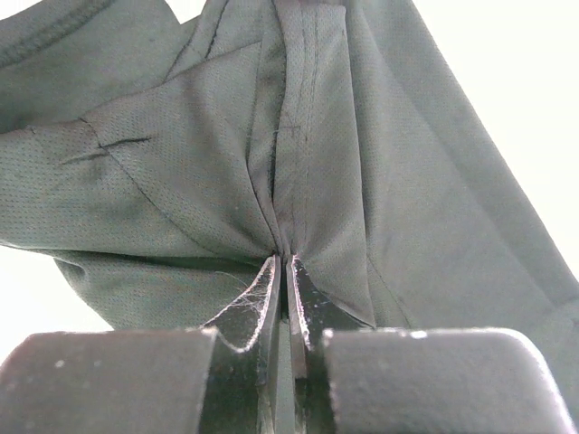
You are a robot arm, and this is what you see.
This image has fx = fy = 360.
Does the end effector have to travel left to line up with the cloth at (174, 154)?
Yes.

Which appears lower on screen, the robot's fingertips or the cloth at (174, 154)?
In the picture, the robot's fingertips appear lower than the cloth at (174, 154).

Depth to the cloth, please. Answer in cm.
Somewhere near 13.8 cm.

